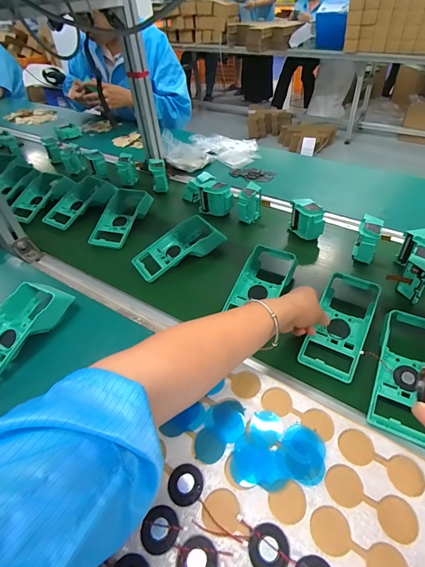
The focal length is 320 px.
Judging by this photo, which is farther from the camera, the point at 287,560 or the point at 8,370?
the point at 8,370

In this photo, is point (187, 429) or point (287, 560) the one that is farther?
point (187, 429)

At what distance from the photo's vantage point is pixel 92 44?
1303mm

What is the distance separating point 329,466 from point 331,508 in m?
0.04

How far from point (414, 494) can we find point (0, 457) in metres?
0.34

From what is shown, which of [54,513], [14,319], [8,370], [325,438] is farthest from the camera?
[14,319]

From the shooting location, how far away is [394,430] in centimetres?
39.6

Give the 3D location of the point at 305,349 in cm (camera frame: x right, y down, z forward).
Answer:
(14.4, 10.0, 48.8)

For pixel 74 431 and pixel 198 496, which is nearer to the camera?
pixel 74 431

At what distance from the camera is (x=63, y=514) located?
201mm

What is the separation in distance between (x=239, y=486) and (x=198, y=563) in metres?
0.07

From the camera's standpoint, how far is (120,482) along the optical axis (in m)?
0.24

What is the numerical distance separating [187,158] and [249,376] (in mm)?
764

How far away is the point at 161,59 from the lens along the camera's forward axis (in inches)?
50.25

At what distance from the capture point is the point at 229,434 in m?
0.35

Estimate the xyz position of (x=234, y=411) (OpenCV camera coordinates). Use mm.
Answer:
(27, 144, 367)

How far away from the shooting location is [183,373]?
294 mm

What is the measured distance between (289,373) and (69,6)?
0.82 meters

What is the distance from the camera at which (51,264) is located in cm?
73.3

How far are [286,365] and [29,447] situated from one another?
13.97 inches

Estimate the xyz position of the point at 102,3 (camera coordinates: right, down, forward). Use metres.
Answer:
(-0.242, -0.622, 0.703)

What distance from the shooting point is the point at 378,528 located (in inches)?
11.15

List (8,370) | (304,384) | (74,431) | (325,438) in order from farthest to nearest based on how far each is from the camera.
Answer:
(8,370), (304,384), (325,438), (74,431)
